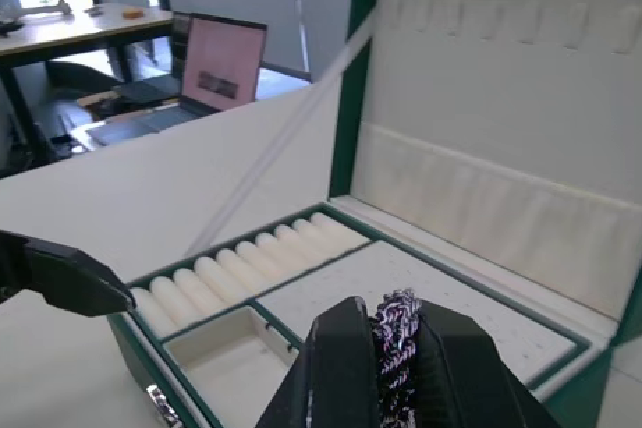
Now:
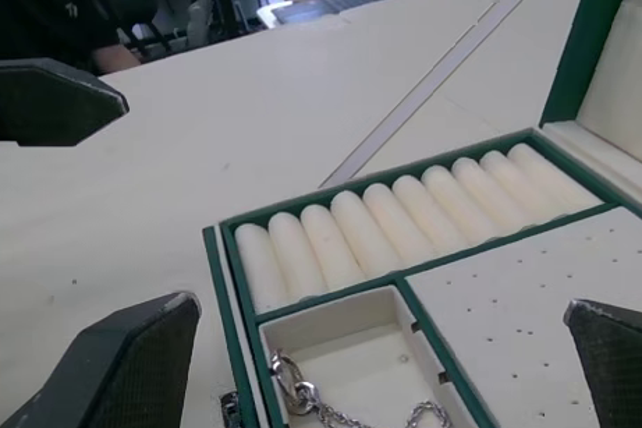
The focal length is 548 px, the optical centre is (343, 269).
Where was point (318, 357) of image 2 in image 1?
[204, 363]
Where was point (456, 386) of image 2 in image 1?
[297, 348]
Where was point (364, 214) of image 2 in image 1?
[218, 268]
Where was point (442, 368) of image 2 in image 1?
[289, 343]
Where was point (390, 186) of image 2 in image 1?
[233, 249]
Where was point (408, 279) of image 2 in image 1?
[258, 300]
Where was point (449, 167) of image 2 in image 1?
[272, 232]
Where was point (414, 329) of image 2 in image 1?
[267, 328]
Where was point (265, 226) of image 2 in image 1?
[147, 288]
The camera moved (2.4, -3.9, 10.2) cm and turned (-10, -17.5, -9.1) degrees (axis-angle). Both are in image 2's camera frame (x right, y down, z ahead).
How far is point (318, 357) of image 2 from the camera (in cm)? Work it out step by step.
In image 1: (204, 363)
Lens distortion: small
Corrected for the turn = (204, 363) rotated by (10, 17.5, 9.1) degrees = (370, 256)
Parallax in y = 256 - 357 = -101 px
Pixels from centre = 256 - 269 = -13 px
Depth = (focal length × move down - pixels from centre × move ahead) / parallax = (548 × (-3.9) - (-13) × 10.2) / (-101) = (-2137.2 - (-132.6)) / (-101) = -2004.6 / (-101) = 19.8 cm
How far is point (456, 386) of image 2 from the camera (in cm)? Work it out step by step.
In image 1: (297, 348)
Lens distortion: small
Corrected for the turn = (297, 348) rotated by (10, 17.5, 9.1) degrees = (461, 257)
Parallax in y = 257 - 386 = -129 px
Pixels from centre = 257 - 269 = -12 px
Depth = (focal length × move down - pixels from centre × move ahead) / parallax = (548 × (-3.9) - (-12) × 10.2) / (-129) = (-2137.2 - (-122.4)) / (-129) = -2014.8 / (-129) = 15.6 cm
